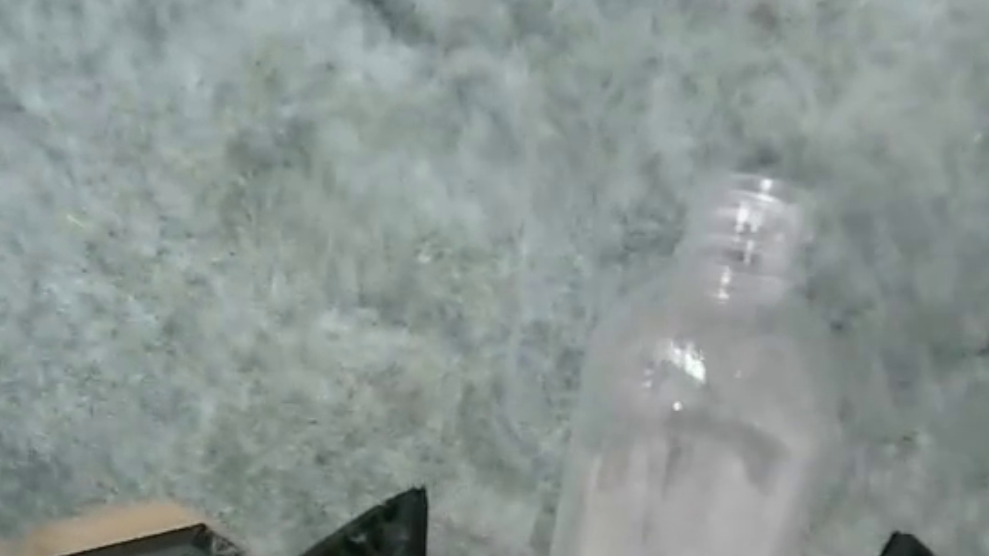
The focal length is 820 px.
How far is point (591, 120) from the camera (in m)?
0.138
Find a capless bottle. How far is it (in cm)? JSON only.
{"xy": [715, 371], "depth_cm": 15.5}
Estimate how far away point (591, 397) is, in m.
0.163
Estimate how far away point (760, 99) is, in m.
0.135
